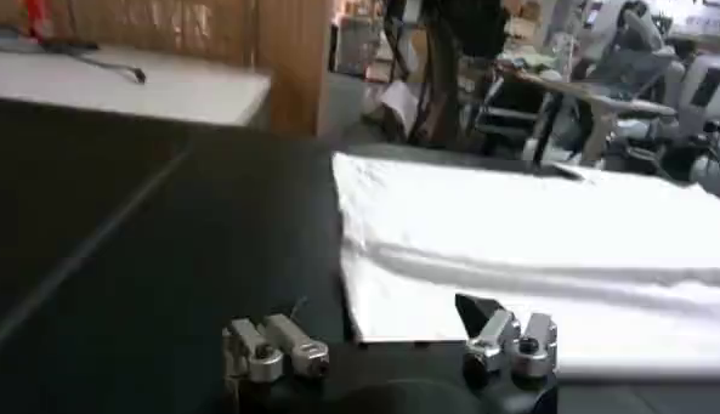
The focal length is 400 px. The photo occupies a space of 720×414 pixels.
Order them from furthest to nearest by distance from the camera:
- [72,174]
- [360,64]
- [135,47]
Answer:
[360,64] → [135,47] → [72,174]

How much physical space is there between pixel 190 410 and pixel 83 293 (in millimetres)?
118

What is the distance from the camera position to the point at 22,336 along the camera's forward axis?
21.7 centimetres

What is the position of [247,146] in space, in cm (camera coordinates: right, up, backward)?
(-14.7, 7.9, -52.5)

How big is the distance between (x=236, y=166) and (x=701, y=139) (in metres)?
1.727

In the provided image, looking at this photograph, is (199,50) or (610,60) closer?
(199,50)

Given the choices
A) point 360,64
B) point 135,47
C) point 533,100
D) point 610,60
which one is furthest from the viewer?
point 360,64

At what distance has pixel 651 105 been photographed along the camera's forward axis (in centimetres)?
162.4

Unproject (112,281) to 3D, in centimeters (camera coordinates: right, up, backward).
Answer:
(-16.5, -4.9, -26.7)

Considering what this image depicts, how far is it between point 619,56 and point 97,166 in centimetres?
226.3

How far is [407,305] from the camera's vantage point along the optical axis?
28.9cm

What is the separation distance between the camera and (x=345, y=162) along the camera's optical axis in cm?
52.4

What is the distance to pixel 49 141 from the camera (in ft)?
1.464

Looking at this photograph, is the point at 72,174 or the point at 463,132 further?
the point at 463,132

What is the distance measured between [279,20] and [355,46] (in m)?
5.798

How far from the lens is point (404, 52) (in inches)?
148.28

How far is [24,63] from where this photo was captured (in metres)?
0.770

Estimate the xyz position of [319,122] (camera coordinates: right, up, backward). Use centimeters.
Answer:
(-10.3, 22.0, -104.2)

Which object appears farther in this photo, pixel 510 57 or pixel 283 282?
pixel 510 57

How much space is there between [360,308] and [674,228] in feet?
1.350

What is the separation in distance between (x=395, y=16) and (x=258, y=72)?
2289 mm

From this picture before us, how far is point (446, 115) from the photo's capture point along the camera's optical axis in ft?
5.226

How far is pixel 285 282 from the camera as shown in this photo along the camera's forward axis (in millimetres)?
293
